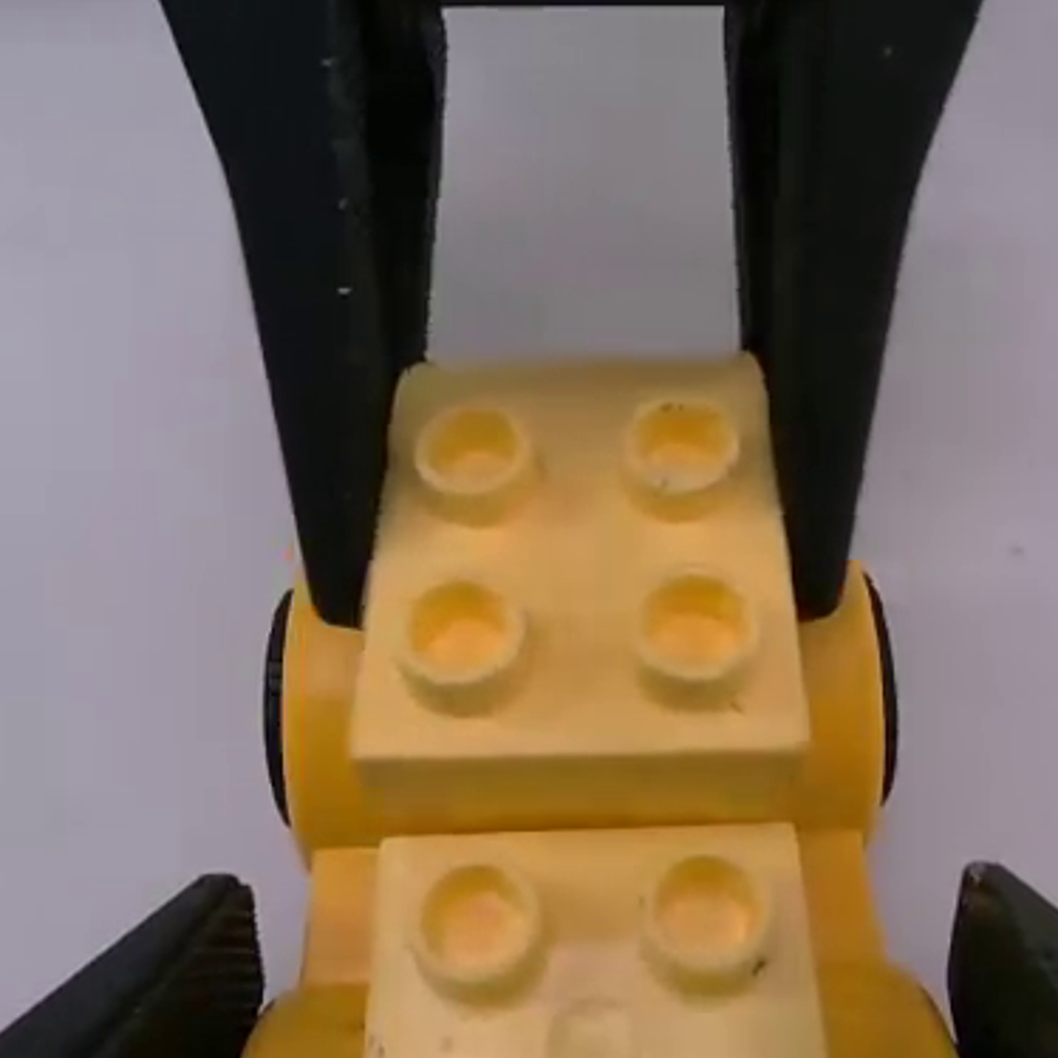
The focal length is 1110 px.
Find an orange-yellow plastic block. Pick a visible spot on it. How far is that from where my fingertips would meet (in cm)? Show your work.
Where the fingertips would meet: at (600, 934), depth ~ 9.5 cm
Orange-yellow plastic block: at (598, 1002), depth ~ 7.5 cm
Forward = object depth - fingertip depth = 7.5 - 9.5 = -2.0 cm
Right of the fingertips ~ 0.0 cm
Down from the fingertips ~ -0.3 cm
Distance = sqrt(forward**2 + right**2 + down**2) = sqrt((-2.0)**2 + 0.0**2 + (-0.3)**2) = 2.0 cm
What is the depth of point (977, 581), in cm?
14.5
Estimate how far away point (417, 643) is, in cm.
8.3
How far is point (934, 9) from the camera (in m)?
0.075
